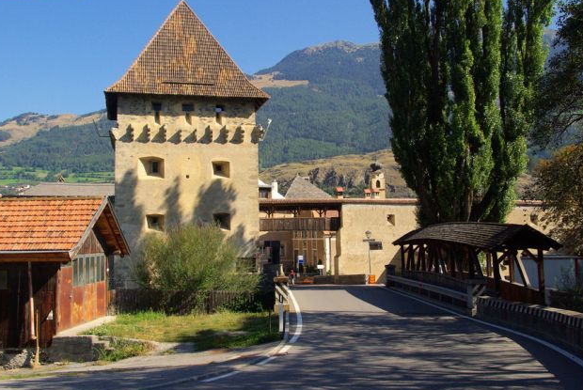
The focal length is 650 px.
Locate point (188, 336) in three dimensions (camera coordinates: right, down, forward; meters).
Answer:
(-2.89, 3.99, 18.17)

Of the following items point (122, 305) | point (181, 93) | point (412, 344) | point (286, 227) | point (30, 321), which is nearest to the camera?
point (412, 344)

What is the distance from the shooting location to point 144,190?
105 ft

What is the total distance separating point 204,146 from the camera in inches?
1282

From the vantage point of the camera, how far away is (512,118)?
83.9 ft

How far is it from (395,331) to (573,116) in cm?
673

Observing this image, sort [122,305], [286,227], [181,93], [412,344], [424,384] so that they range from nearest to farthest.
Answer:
1. [424,384]
2. [412,344]
3. [122,305]
4. [181,93]
5. [286,227]

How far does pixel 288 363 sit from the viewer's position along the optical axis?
37.4 feet

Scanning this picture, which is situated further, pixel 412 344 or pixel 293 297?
pixel 293 297

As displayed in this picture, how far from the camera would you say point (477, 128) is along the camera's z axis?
25.0 metres

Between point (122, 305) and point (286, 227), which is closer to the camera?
point (122, 305)

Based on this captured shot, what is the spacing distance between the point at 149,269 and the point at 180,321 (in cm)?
341

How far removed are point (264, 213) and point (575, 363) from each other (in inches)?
1695

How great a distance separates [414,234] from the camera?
2580 cm

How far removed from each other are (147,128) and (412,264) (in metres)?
14.3

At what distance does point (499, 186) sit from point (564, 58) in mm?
11059

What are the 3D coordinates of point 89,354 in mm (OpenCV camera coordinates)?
(-5175, 4100, 16551)

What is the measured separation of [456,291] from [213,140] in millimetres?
16896

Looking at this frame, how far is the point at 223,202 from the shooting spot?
32.8m

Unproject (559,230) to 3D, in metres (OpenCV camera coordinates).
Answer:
(13.23, 1.76, 32.14)

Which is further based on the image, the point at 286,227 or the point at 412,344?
the point at 286,227

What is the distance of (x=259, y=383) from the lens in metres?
9.50

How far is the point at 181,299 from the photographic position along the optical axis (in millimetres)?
23178
